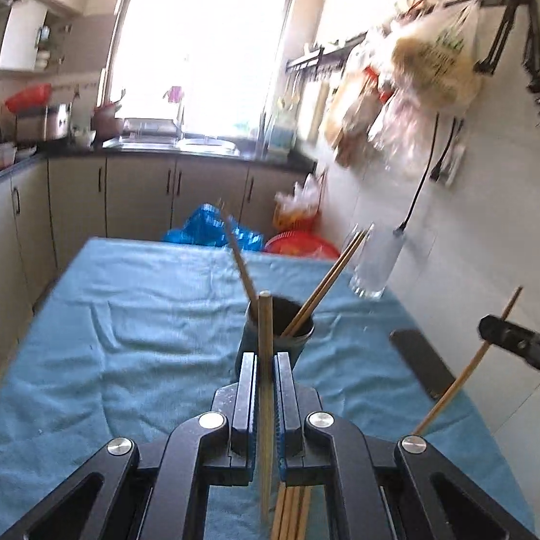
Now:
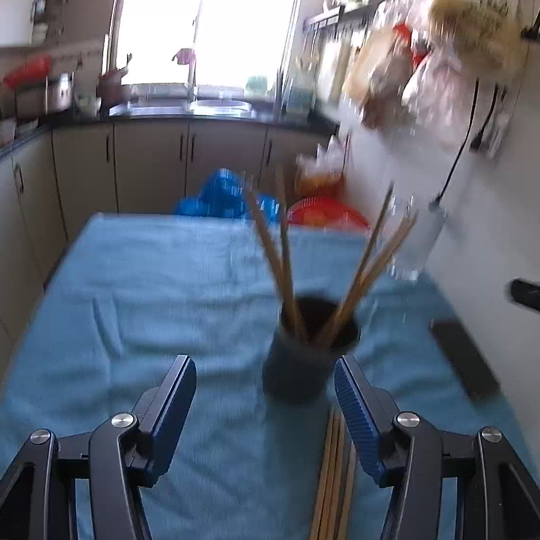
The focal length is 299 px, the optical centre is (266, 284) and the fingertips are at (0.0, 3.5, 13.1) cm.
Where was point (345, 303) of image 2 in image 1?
[307, 304]
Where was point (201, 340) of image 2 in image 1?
[184, 339]
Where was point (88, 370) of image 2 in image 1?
[85, 359]
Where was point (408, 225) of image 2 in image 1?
[360, 238]
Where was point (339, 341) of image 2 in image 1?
[299, 332]
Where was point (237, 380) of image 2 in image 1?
[214, 371]
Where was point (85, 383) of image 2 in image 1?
[82, 369]
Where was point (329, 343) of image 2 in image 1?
[291, 335]
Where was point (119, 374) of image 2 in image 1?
[112, 363]
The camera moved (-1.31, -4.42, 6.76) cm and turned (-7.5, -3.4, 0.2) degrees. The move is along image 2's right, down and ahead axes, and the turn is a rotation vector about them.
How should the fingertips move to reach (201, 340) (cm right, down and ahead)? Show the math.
Same point in image 1: (184, 339)
Lens distortion: small
Without the rotation = (184, 339) rotated by (7.5, 3.4, -0.2) degrees = (204, 299)
Disparity in y = 299 - 340 = -41 px
Pixels from centre = 299 - 284 = 15 px
Depth = (focal length * move down - pixels from centre * move ahead) / disparity = (299 * (-4.42) - 15 * 6.76) / (-41) = (-1321.58 - 101.4) / (-41) = -1422.98 / (-41) = 34.7 cm
Right of the camera ~ -7.7 cm
Down from the camera ~ 6.6 cm
Offset = (right, down, depth) - fingertips = (-7.7, 6.6, 34.7) - (0.0, 3.5, 13.1) = (-7.7, 3.1, 21.6) cm
Between the fingers? no
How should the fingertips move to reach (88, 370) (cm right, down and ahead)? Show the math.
Same point in image 1: (85, 359)
Lens distortion: noticeable, but triangulation still works here
Without the rotation = (85, 359) rotated by (7.5, 3.4, -0.2) degrees = (112, 317)
Disparity in y = 317 - 370 = -53 px
Pixels from centre = 317 - 284 = 33 px
Depth = (focal length * move down - pixels from centre * move ahead) / disparity = (299 * (-4.42) - 33 * 6.76) / (-53) = (-1321.58 - 223.08) / (-53) = -1544.66 / (-53) = 29.1 cm
Right of the camera ~ -20.6 cm
Down from the camera ~ 10.0 cm
Offset = (right, down, depth) - fingertips = (-20.6, 10.0, 29.1) - (0.0, 3.5, 13.1) = (-20.6, 6.5, 16.0) cm
Between the fingers? no
